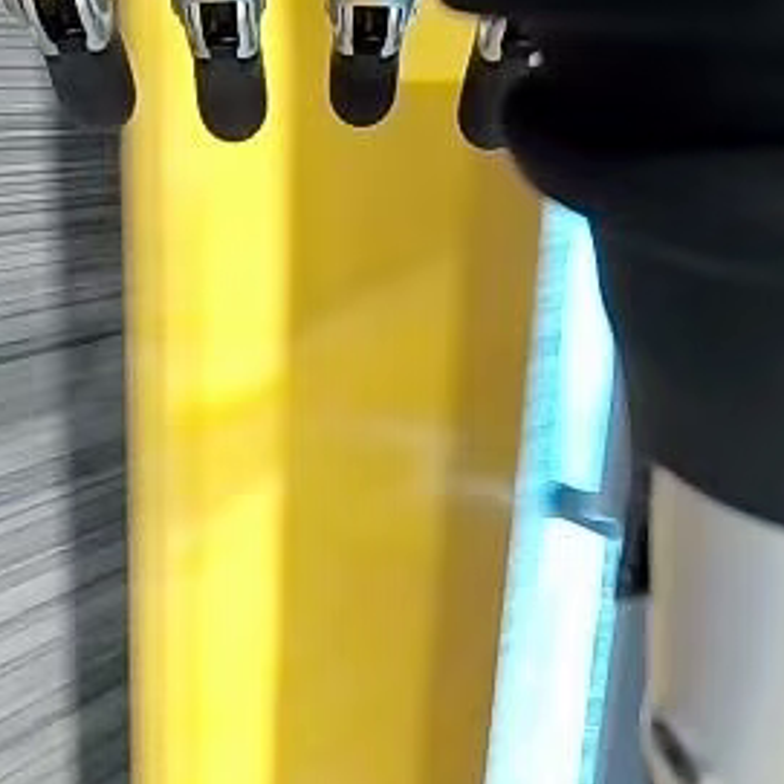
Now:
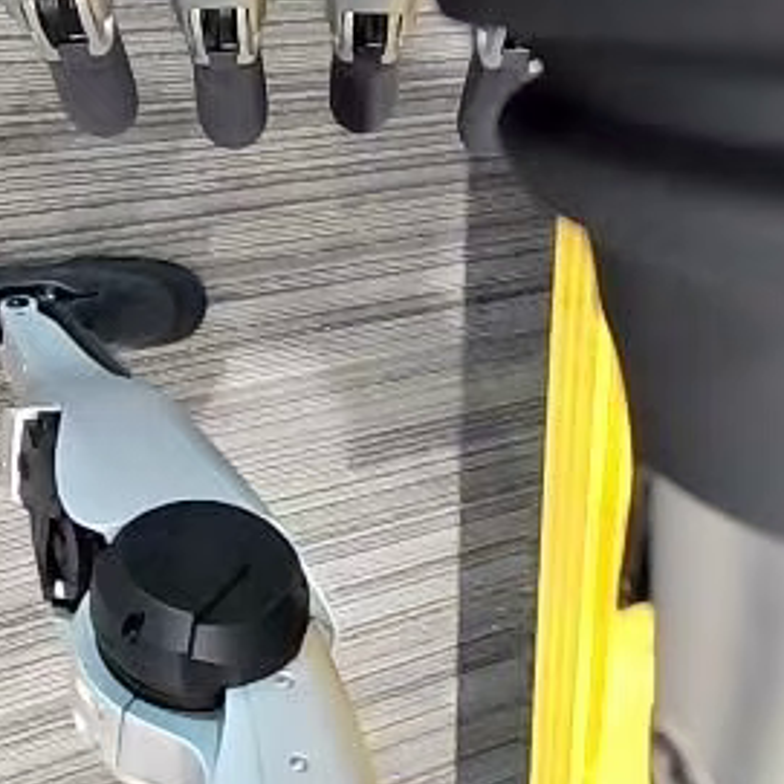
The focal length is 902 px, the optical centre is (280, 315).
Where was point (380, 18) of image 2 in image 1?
on the gripper
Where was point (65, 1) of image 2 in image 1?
on the gripper
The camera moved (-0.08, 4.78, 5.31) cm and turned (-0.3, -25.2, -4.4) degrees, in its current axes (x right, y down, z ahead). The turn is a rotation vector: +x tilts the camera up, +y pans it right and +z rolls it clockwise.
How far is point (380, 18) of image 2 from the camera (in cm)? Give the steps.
Same point in image 1: it moves with the camera, so can't triangulate
Depth by eye ≈ 16.6 cm
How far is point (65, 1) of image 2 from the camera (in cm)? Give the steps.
Same point in image 1: it moves with the camera, so can't triangulate
Depth by eye ≈ 14.4 cm
